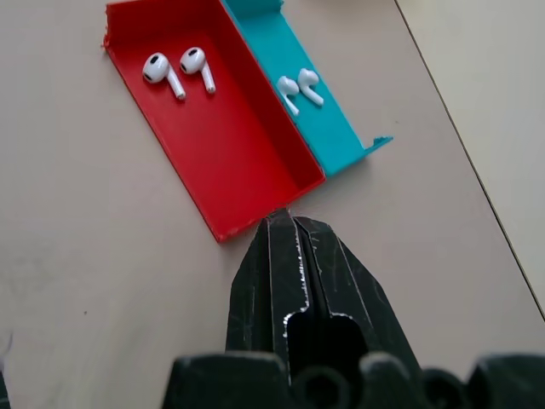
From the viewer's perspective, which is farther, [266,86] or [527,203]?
[527,203]

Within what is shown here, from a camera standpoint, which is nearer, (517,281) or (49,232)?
(49,232)

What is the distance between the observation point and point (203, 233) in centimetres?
20.2

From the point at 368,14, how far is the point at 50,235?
0.339m

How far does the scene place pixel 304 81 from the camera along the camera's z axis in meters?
0.261

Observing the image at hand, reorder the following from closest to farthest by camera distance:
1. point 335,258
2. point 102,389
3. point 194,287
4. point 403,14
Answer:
1. point 335,258
2. point 102,389
3. point 194,287
4. point 403,14

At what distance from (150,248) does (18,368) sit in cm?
7.8

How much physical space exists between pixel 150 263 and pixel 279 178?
10.0cm

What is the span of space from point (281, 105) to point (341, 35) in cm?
14.1

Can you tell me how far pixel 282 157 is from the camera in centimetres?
23.4

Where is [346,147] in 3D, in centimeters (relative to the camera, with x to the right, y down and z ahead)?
(6.1, -4.4, 26.7)

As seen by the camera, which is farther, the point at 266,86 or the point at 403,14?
the point at 403,14

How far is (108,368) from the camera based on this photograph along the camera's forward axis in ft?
0.534

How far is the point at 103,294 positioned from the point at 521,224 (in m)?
0.374

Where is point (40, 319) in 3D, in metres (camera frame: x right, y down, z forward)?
(-0.109, 0.055, 0.158)

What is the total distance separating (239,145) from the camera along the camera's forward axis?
0.747 ft

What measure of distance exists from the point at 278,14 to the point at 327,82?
2.72 inches

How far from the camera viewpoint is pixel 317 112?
0.266 meters

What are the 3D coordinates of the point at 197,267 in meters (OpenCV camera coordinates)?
(-0.041, 0.037, 0.194)

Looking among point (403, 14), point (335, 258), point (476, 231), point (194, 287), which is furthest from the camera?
point (403, 14)

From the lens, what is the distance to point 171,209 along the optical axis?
199 millimetres

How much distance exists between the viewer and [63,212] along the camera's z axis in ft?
0.576

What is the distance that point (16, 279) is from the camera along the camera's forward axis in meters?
0.159
